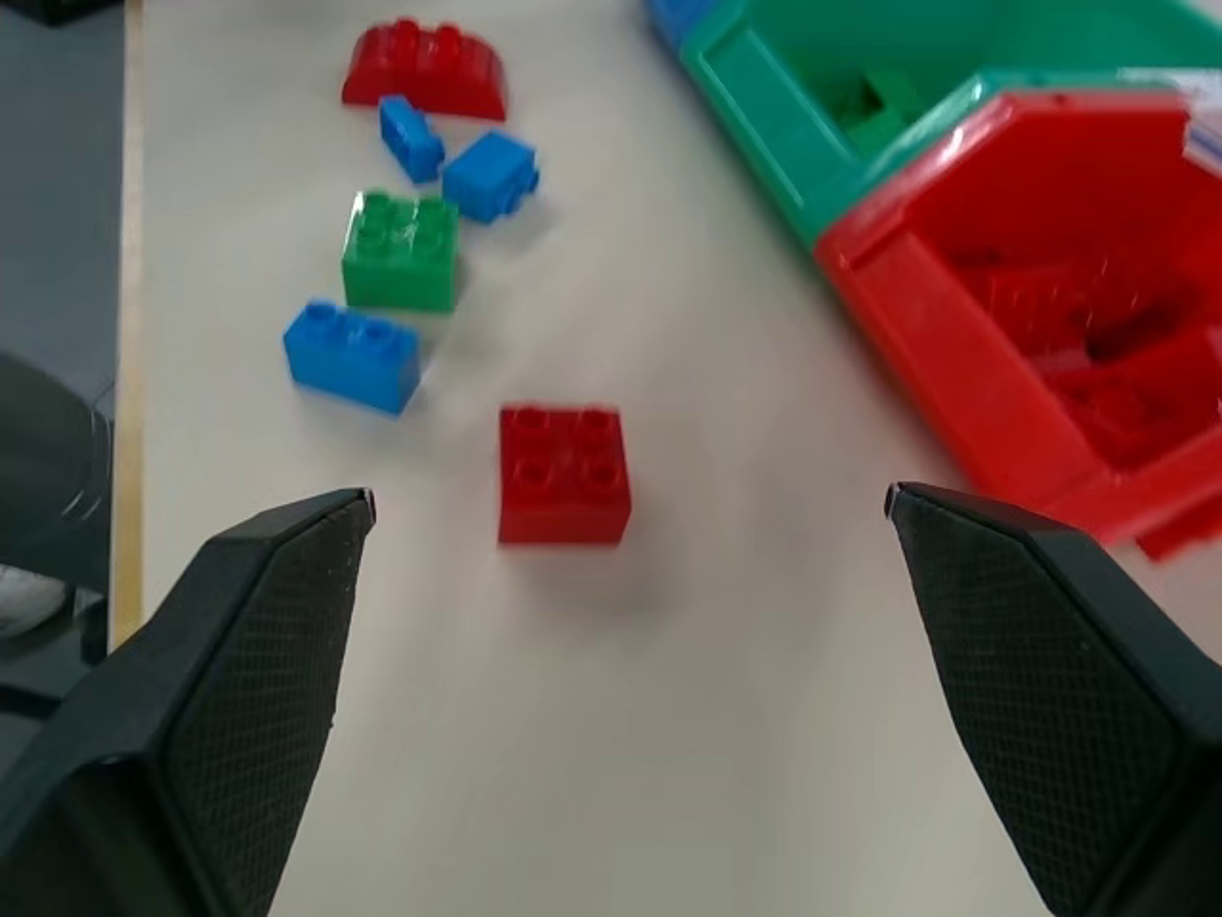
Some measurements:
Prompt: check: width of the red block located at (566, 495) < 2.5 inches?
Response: yep

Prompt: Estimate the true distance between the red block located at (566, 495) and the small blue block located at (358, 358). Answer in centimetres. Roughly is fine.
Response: 7 centimetres

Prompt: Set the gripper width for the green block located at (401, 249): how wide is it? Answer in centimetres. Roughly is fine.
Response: 3 centimetres

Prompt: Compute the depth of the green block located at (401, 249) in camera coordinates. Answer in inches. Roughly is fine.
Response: 9 inches

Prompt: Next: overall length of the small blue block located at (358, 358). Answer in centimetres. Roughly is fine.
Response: 4 centimetres

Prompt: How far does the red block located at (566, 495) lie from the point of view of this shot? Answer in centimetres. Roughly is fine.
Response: 18 centimetres

